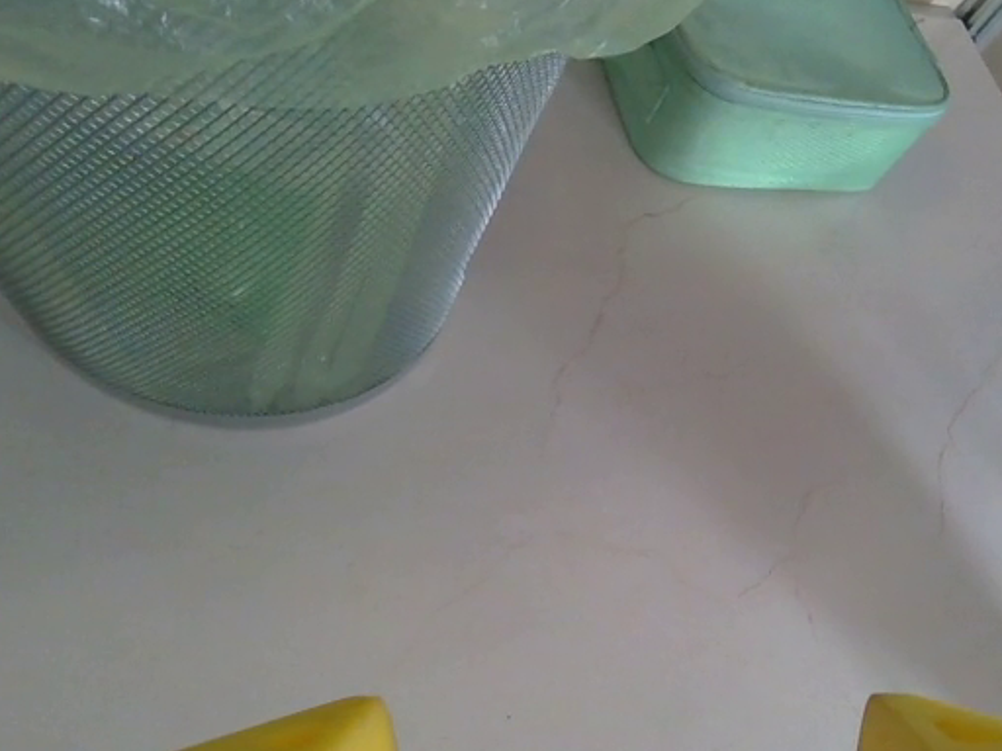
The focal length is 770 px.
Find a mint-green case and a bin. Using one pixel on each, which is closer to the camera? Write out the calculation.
Mint-green case: pixel (789, 98), depth ~ 47.3 cm
Bin: pixel (243, 237), depth ~ 22.7 cm
Comparison: 22.7 < 47.3
Answer: bin
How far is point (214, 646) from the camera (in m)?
0.325
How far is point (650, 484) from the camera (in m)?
0.434
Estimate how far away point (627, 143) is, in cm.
53.1
